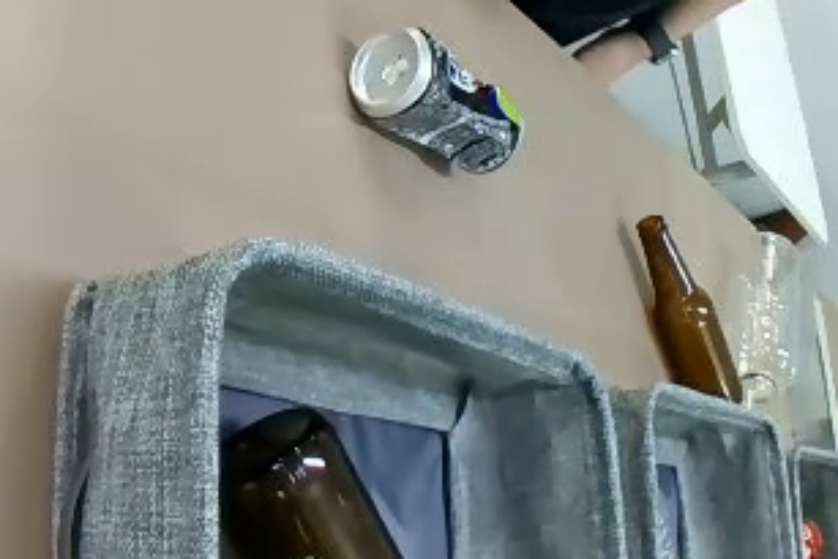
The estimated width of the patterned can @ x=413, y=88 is five centimetres.
